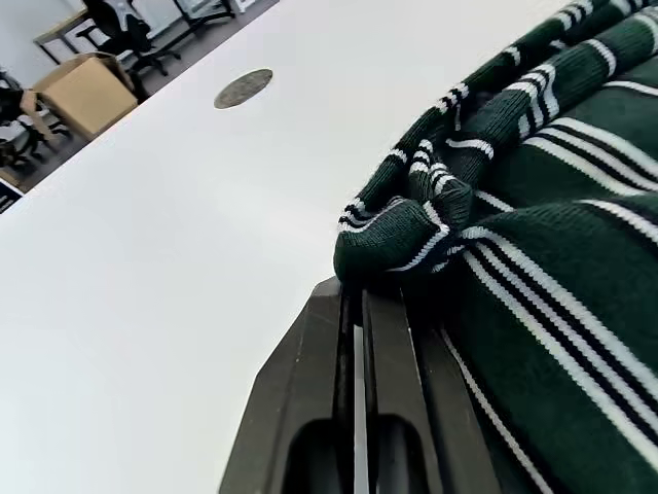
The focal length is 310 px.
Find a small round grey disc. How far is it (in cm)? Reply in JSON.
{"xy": [244, 90], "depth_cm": 30.1}
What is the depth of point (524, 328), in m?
0.07
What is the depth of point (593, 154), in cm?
8.7
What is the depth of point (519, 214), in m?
0.07
